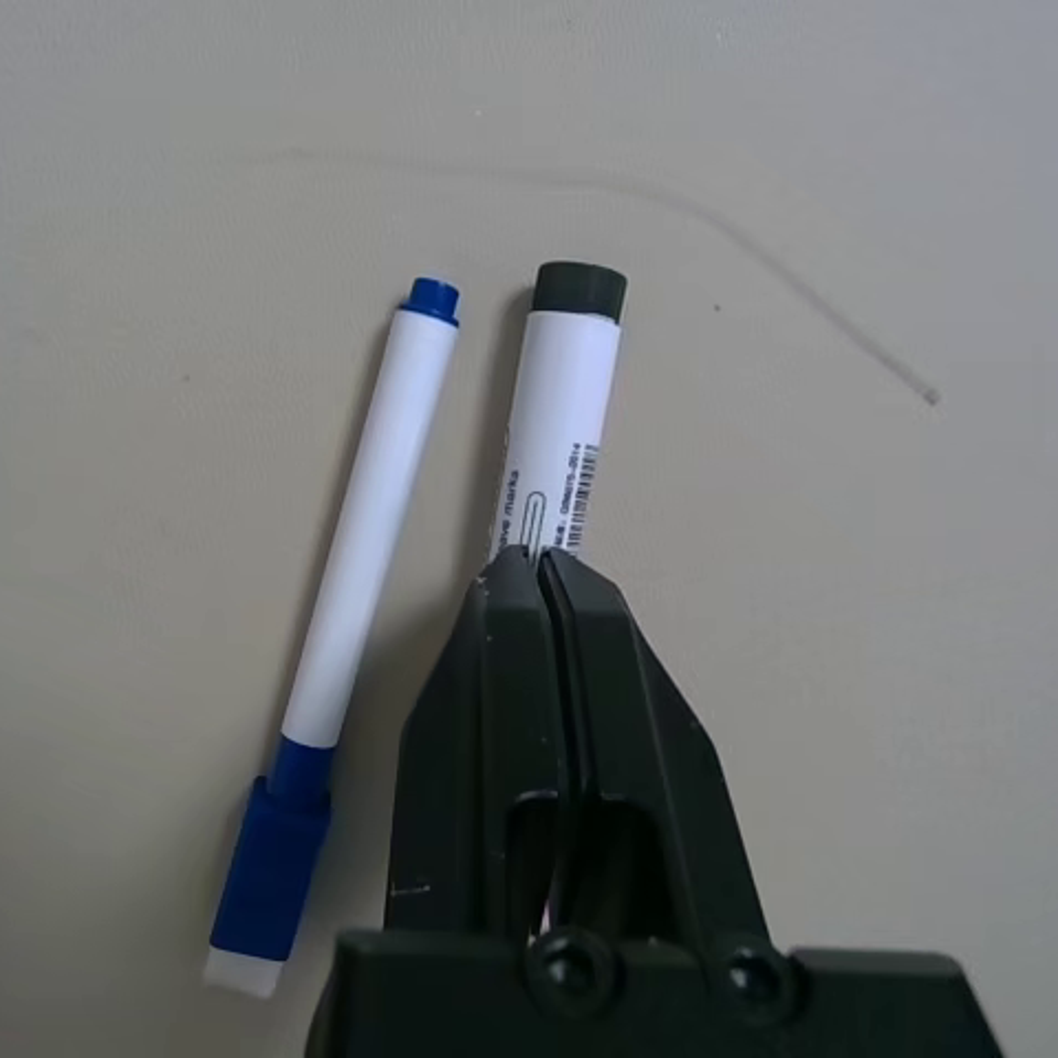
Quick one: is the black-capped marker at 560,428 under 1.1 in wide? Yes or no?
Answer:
yes
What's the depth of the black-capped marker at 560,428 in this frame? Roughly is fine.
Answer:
It's about 13 cm away.
